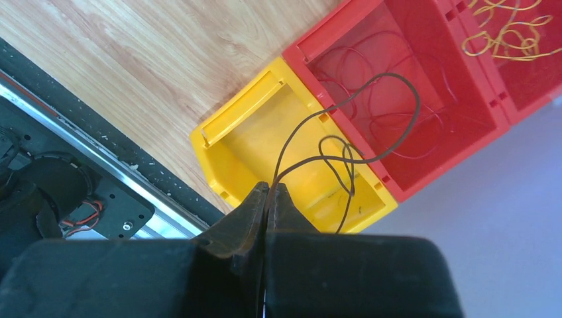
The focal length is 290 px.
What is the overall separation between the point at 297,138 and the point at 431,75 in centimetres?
15.5

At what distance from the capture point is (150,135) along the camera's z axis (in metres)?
0.312

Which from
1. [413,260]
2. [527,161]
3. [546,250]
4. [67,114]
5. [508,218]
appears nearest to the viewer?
[413,260]

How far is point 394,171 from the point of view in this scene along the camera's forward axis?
290 millimetres

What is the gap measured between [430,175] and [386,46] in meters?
0.138

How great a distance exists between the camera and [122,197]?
330 millimetres

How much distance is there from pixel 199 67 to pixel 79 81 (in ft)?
0.399

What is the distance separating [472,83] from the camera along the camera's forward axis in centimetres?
23.9

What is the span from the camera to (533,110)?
0.831ft

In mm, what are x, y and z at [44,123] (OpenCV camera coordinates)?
(-246, -36, 296)

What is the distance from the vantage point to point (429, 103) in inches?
12.56

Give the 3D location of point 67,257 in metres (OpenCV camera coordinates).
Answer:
(-0.025, 0.012, 0.033)

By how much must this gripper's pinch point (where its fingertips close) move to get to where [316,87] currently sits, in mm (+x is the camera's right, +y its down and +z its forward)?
(38, -75, 86)

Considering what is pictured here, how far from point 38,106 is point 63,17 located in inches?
3.95

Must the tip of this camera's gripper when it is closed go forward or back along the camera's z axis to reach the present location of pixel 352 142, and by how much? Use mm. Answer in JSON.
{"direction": "forward", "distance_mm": 102}

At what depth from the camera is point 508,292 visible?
0.757 feet

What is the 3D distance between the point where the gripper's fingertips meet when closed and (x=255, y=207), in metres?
0.041

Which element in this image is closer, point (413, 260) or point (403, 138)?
point (413, 260)

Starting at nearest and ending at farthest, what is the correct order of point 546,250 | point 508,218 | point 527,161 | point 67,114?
point 546,250 < point 508,218 < point 527,161 < point 67,114

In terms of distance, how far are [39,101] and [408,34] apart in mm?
390

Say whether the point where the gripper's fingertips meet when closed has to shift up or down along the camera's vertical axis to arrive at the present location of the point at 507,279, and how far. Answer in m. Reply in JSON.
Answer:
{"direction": "down", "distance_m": 0.085}

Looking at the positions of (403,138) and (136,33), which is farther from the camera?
(403,138)

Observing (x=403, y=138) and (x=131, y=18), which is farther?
(x=403, y=138)

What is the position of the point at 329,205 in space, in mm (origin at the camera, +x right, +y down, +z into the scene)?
(61, 58, 342)

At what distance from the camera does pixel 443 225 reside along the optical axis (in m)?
0.309

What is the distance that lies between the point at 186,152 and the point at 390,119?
236 millimetres

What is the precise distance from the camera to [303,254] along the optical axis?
33 mm
